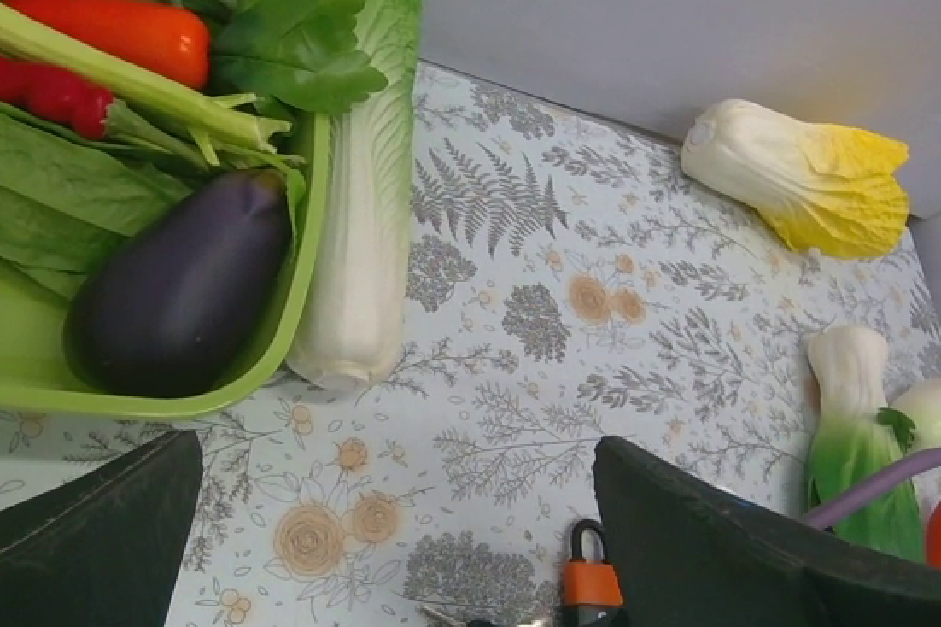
claw tip to the eggplant near x=159, y=323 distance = 19.1 cm
the white vegetable near x=349, y=340 left/right from fingers = Left: 2.6 cm
tool tip to the carrot near x=163, y=38 = 29.3 cm
